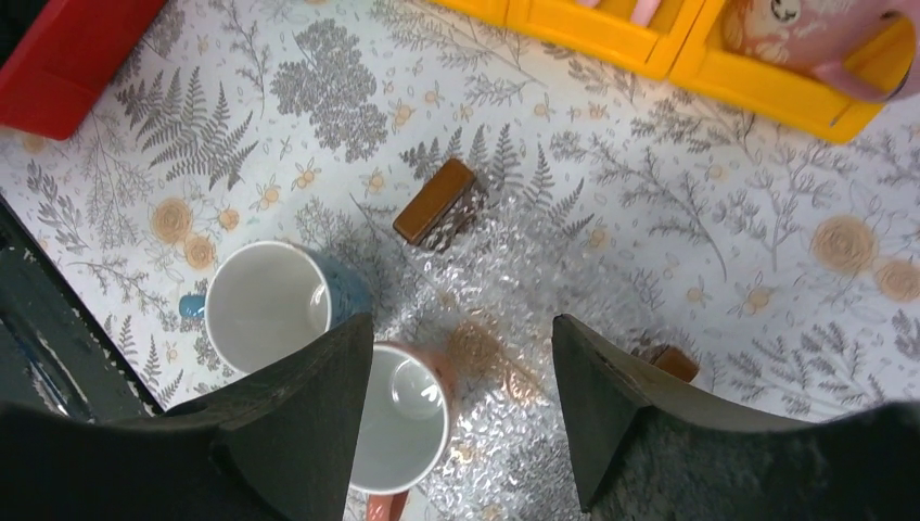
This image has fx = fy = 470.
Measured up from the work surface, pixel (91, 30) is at 46 mm.
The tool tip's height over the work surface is 210 mm.
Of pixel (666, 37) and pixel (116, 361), pixel (666, 37) is higher.
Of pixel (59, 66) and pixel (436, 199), pixel (436, 199) is higher.
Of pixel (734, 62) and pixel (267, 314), pixel (734, 62) is lower.
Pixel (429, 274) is 0 mm above the work surface.
